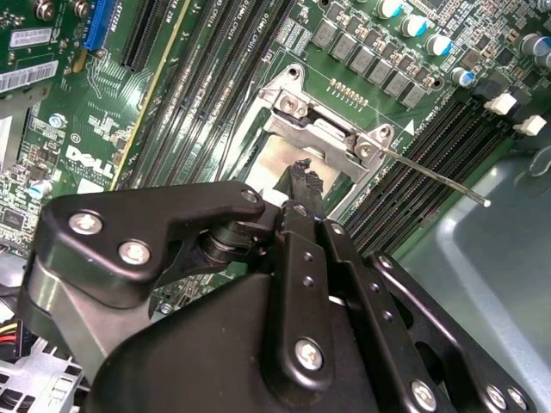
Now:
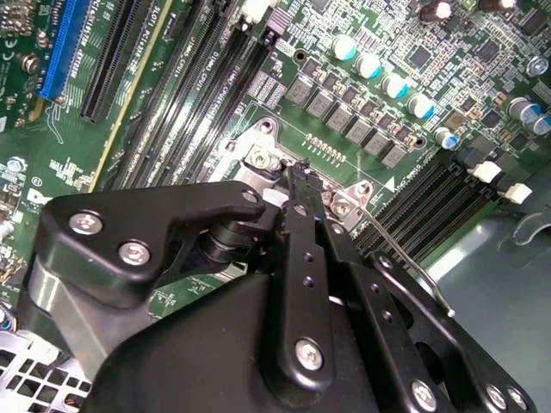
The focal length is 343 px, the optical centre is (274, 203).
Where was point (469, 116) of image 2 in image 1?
[484, 55]
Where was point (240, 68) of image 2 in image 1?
[269, 15]
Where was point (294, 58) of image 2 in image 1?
[319, 3]
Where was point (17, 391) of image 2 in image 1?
[54, 354]
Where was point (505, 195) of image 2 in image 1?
[521, 128]
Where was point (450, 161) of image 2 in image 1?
[468, 96]
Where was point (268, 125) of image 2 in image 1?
[294, 71]
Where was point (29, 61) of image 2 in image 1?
[80, 6]
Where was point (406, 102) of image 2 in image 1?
[424, 43]
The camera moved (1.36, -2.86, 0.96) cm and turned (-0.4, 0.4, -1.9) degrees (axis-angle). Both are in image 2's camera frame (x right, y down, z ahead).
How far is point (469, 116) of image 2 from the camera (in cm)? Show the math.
In image 1: (484, 55)
Lens distortion: small
Without the rotation = (484, 55) rotated by (0.4, -0.4, 1.9) degrees = (486, 60)
Disparity in y = 60 - 116 = -56 px
Pixels from centre = 60 - 203 = -143 px
Depth = (focal length × move down - pixels from centre × move ahead) / disparity = (343 × (-2.86) - (-143) × 0.96) / (-56) = (-980.98 - (-137.28)) / (-56) = -843.7 / (-56) = 15.1 cm
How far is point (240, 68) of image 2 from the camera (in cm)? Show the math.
In image 1: (269, 15)
Lens distortion: small
Without the rotation = (269, 15) rotated by (0.4, -0.4, 1.9) degrees = (273, 12)
Disparity in y = 12 - 68 = -56 px
Pixels from centre = 12 - 203 = -191 px
Depth = (focal length × move down - pixels from centre × move ahead) / disparity = (343 × (-2.86) - (-191) × 0.96) / (-56) = (-980.98 - (-183.36)) / (-56) = -797.62 / (-56) = 14.2 cm
